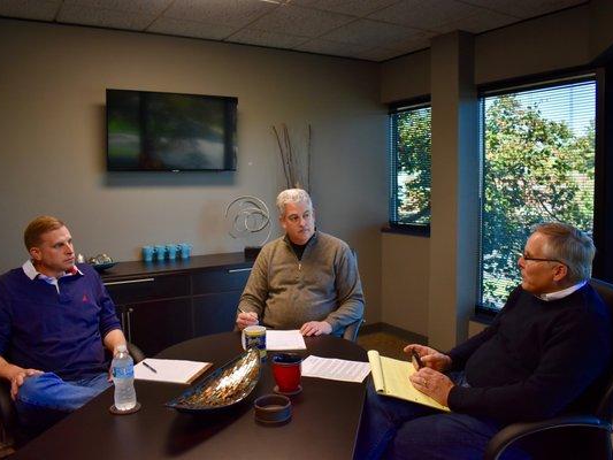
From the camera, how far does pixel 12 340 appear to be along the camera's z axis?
2.22 m

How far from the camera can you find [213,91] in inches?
161

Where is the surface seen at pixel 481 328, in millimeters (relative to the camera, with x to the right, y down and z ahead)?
(1305, 734, 3901)

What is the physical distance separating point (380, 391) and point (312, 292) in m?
0.91

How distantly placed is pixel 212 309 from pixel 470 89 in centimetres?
249

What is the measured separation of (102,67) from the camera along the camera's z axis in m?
3.69

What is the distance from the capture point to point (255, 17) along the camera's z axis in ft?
11.5

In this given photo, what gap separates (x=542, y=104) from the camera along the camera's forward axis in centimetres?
367

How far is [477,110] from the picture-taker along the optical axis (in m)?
3.99

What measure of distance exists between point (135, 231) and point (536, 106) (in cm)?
302

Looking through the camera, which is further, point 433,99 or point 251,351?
point 433,99

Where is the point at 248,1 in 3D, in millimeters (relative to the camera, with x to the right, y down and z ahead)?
(-348, -1384, 3199)

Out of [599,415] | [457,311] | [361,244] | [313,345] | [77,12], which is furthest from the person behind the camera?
[361,244]

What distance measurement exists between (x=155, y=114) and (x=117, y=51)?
501mm

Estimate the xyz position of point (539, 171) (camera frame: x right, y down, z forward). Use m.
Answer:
(1.64, -0.41, 3.67)

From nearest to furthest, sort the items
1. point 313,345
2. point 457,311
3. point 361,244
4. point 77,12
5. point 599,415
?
point 599,415 < point 313,345 < point 77,12 < point 457,311 < point 361,244

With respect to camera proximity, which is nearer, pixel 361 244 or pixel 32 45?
pixel 32 45

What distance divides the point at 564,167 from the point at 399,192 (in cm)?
168

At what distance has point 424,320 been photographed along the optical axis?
4.52 metres

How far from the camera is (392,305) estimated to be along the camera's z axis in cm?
487

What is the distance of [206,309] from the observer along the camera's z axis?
3670 mm

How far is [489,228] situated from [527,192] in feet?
1.36

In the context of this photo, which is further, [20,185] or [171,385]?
[20,185]
